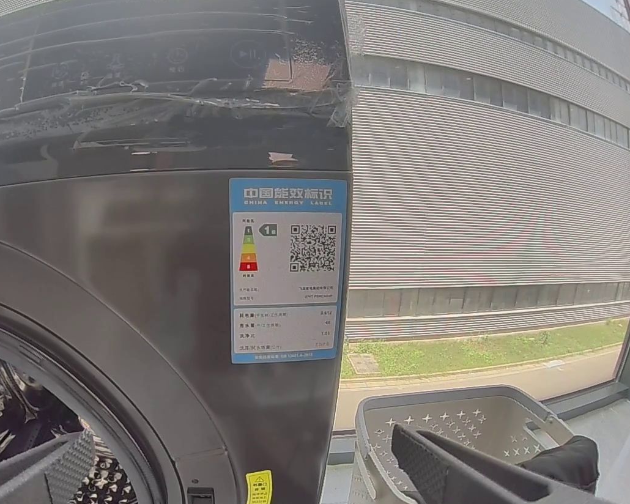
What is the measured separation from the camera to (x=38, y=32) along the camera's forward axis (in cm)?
11.9

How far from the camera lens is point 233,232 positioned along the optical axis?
0.554ft

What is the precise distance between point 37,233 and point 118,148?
7.2 cm

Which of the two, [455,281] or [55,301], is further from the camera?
[455,281]

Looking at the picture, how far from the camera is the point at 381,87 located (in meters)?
0.886

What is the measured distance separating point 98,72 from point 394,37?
97.2 cm

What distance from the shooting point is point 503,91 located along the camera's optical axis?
0.988 meters

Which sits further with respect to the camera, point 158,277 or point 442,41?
point 442,41

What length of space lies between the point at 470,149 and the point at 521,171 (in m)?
0.236

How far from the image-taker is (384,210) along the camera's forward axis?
0.949 meters

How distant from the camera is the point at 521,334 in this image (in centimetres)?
117.0

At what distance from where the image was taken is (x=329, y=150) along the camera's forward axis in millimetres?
176

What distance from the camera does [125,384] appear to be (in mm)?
168

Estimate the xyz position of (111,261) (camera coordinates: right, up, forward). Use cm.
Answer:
(-11.3, -0.4, 15.4)

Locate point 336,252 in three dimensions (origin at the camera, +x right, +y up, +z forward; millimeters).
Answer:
(12, 0, 186)

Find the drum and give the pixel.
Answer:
(5, 414)

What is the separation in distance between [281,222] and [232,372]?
96mm
